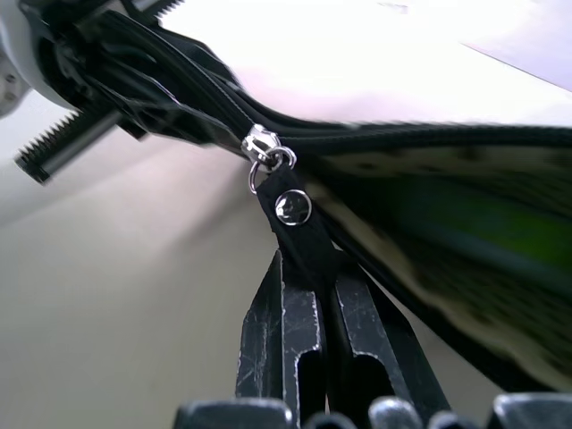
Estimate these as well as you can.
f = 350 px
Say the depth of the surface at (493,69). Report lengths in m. 0.227m
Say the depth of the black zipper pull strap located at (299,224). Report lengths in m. 0.077m
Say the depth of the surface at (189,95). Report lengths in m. 0.098m
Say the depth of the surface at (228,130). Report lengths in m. 0.095m
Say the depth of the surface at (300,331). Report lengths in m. 0.061m
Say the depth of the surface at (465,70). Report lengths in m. 0.231m
